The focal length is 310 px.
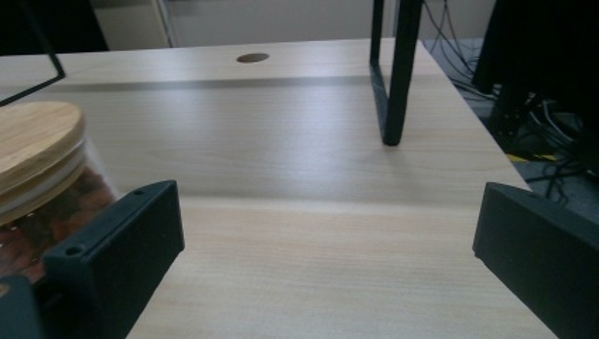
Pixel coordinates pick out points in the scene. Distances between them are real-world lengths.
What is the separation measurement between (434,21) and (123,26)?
1.655 m

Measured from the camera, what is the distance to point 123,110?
42.8cm

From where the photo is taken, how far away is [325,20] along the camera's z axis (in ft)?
5.126

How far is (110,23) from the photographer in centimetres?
169.1

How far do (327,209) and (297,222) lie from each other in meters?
0.027

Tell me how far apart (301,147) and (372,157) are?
0.239 ft

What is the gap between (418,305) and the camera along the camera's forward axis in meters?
0.178

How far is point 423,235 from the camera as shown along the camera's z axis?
0.219m

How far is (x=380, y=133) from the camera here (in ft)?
1.078

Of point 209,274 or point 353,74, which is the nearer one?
point 209,274

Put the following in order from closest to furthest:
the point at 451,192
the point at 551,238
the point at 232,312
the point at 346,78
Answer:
the point at 551,238 < the point at 232,312 < the point at 451,192 < the point at 346,78

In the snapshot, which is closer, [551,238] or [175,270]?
[551,238]

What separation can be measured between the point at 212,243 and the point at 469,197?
8.05 inches

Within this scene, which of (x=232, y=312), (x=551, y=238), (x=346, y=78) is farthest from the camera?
(x=346, y=78)

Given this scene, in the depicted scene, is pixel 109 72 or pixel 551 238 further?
pixel 109 72

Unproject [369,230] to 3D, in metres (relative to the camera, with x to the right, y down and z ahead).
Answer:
(0.052, 0.045, 0.225)

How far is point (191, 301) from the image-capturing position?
0.190 meters

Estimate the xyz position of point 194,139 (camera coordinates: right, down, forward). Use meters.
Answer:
(-0.119, -0.034, 0.349)

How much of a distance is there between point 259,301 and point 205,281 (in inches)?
1.57

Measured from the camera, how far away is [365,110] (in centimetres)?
37.5

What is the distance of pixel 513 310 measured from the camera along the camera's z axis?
0.565ft

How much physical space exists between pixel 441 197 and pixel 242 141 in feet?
0.673

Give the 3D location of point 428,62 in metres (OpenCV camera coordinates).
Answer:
(0.207, -0.170, 0.488)
